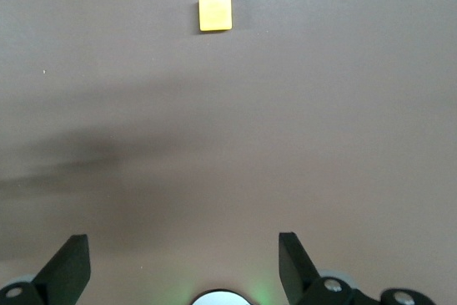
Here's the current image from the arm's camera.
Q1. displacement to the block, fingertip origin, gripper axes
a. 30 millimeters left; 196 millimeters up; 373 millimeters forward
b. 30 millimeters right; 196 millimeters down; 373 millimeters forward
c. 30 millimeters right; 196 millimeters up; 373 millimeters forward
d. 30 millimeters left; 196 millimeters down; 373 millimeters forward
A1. c

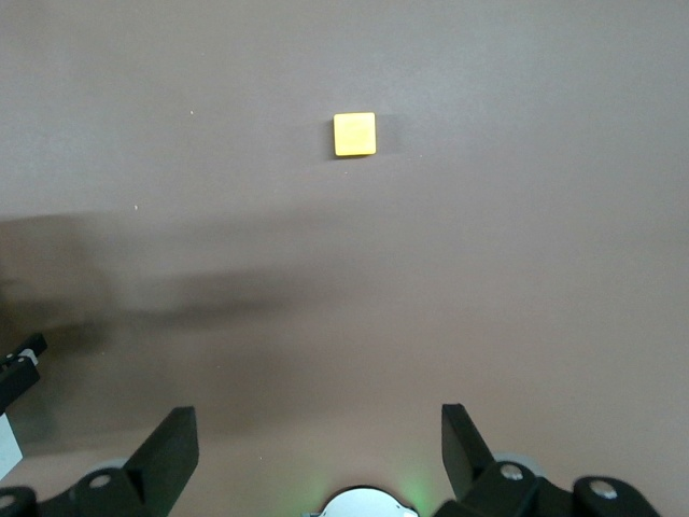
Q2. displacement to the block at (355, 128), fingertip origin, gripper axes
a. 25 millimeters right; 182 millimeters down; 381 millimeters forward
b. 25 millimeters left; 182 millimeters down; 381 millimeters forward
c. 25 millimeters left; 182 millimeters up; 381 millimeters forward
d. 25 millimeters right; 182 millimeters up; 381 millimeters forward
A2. d

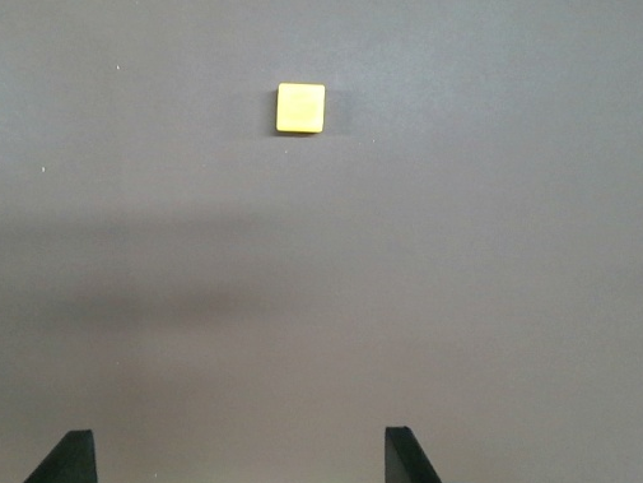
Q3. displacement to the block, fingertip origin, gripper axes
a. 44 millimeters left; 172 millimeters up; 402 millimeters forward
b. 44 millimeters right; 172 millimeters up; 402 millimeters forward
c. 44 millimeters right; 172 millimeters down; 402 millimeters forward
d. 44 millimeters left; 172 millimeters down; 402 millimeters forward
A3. b

